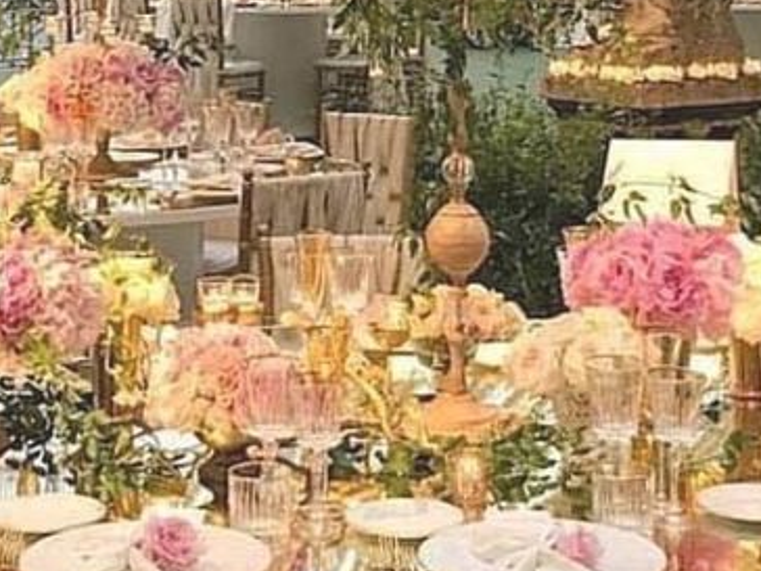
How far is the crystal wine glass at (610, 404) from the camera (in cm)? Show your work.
Edges: (618, 352), (618, 471)
True size: about 16.3 cm
Size in the image = 471 - 352 = 119 px
Focal length: about 2330 px
Distance from the camera = focal length * true size / size in the image = 2330 * 16.3 / 119 = 319.2 cm
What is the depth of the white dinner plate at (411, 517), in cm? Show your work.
Edges: (344, 521), (463, 518)
True size: about 16.1 cm
Size in the image = sqrt((463 - 344)^2 + (521 - 518)^2) = 119 px
Distance from the camera = focal length * true size / size in the image = 2330 * 16.1 / 119 = 315.2 cm
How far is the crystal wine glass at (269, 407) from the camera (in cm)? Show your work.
Edges: (277, 351), (270, 450)
True size: about 13.3 cm
Size in the image = sqrt((277 - 270)^2 + (450 - 351)^2) = 99 px
Distance from the camera = focal length * true size / size in the image = 2330 * 13.3 / 99 = 313.0 cm
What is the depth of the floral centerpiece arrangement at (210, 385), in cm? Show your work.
Edges: (153, 354), (276, 354)
True size: about 17.9 cm
Size in the image = 276 - 153 = 123 px
Distance from the camera = focal length * true size / size in the image = 2330 * 17.9 / 123 = 339.1 cm
